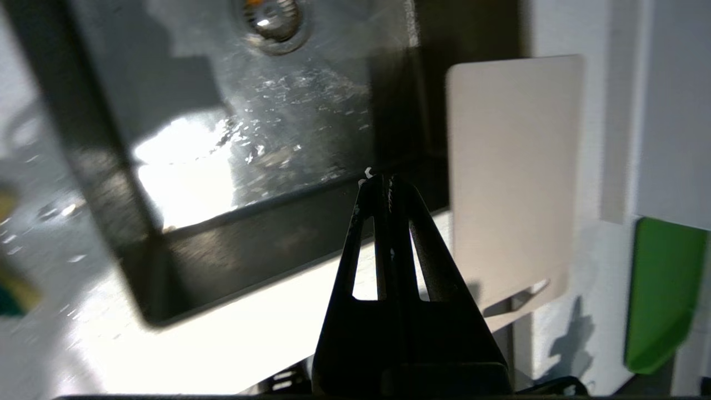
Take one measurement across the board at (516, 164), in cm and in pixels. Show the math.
Real size ≈ 37.1 cm
Opposite edges: (515, 59), (519, 318)
Size in the image = √((519 - 515)² + (318 - 59)²) = 259 px
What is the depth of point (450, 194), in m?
0.47
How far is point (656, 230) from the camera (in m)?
0.69
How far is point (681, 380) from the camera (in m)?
0.90
